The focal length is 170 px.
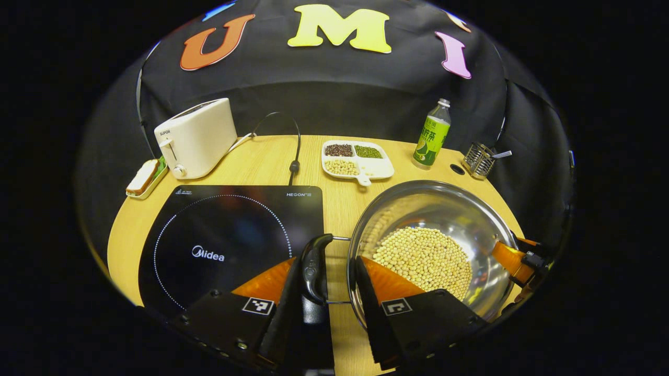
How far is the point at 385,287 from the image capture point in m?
0.09

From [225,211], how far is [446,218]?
309 mm

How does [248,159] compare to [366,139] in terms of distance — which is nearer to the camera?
[248,159]

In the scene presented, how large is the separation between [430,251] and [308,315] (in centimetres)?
17.2

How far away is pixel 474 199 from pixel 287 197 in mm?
267

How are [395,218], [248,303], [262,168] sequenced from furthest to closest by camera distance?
[262,168]
[395,218]
[248,303]

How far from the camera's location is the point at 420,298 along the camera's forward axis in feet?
0.21

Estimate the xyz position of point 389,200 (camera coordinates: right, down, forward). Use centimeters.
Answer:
(6.5, 1.3, 18.5)

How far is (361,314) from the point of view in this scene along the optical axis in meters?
0.09

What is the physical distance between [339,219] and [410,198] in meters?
0.10

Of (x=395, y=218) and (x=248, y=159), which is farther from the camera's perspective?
(x=248, y=159)

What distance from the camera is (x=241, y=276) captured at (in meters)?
0.12

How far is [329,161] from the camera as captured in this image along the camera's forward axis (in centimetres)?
32.2

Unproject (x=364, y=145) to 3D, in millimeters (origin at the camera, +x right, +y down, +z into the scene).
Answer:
(76, -127, 394)

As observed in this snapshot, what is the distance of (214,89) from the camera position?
1.173ft

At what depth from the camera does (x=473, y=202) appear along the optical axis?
179 millimetres

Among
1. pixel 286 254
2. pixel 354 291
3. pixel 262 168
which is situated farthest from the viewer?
pixel 262 168

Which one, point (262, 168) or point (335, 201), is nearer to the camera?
point (335, 201)

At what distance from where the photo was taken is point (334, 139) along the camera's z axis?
433 mm

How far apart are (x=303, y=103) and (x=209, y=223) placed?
482 mm

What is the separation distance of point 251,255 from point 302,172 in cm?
20.4

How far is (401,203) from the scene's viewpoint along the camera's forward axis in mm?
197

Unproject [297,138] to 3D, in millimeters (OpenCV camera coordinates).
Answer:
(-101, -167, 439)
